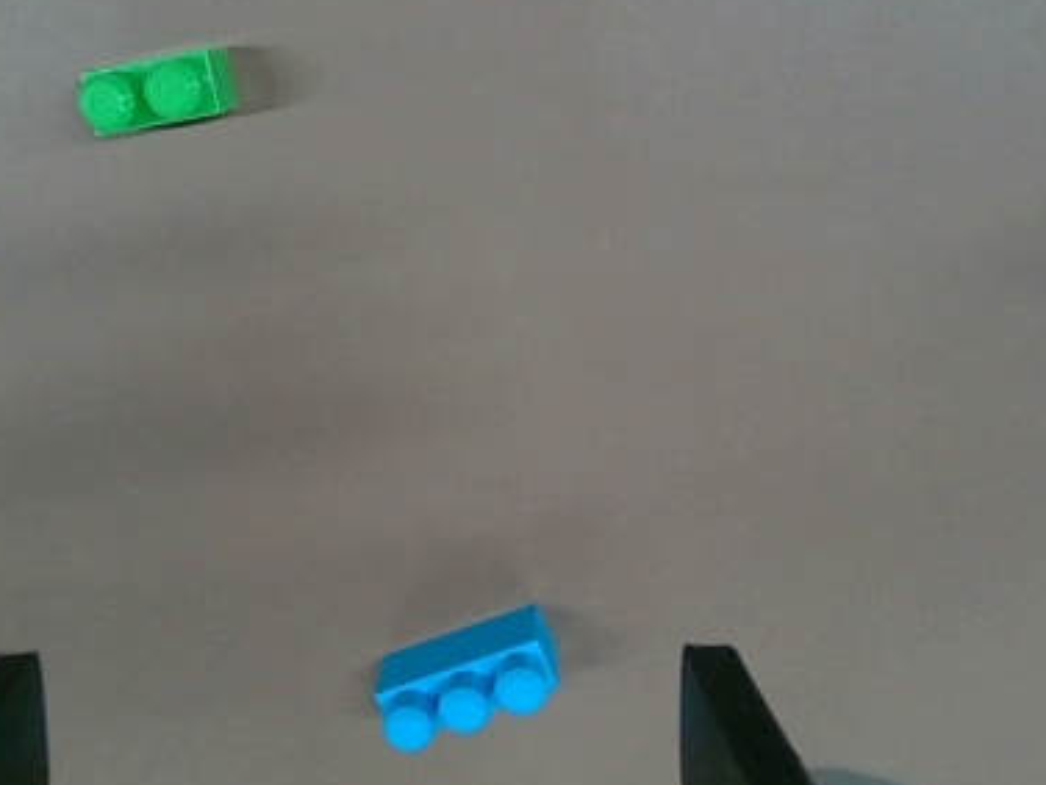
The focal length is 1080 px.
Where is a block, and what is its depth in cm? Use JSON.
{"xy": [448, 680], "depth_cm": 56.3}
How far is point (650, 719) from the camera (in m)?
0.607
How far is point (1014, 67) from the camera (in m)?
0.518
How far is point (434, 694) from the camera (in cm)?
56.5
